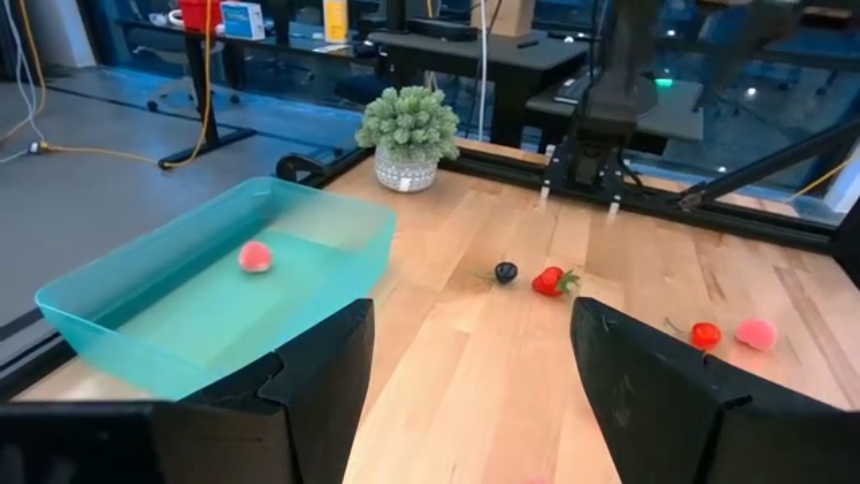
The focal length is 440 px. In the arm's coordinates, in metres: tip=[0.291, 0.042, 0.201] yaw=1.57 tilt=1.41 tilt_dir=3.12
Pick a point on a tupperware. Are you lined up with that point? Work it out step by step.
Tupperware: at (160, 323)
Where the gripper would land if lowered straight down: below the picture
Error right in the picture ≈ -0.233 m
Error up in the picture ≈ 0.217 m
Picture right, in the arm's axes = (cos(yaw), sin(yaw)) = (cos(1.57), sin(1.57)) = (0.001, 1.000)
Picture up, in the arm's axes = (-sin(yaw), cos(yaw)) = (-1.000, 0.001)
Move = error right × picture right + error up × picture up = -0.233 × (0.001, 1.000) + 0.217 × (-1.000, 0.001) = (-0.217, -0.233) m
Target = tip + move = (0.291, 0.042) + (-0.217, -0.233) = (0.074, -0.191) m
Distance to move = √((-0.217)² + (-0.233)²) = 0.318 m
Lined up (within 0.02 m)? 0.318 ≥ 0.02, so no
